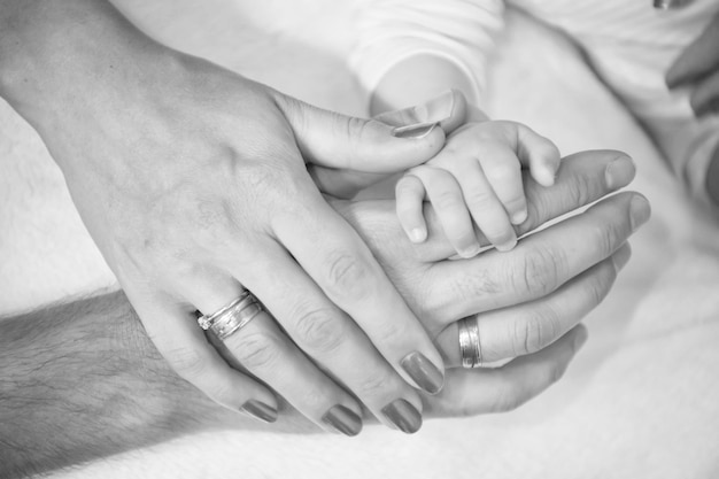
Prompt: What's the overall length of the silver ring seen at (232, 316)? Tell me briefly.
Response: Looks like 20 mm.

Prompt: What is the depth value of the silver ring seen at (232, 316)? Tell me briefly.
Response: 336 mm from the camera.

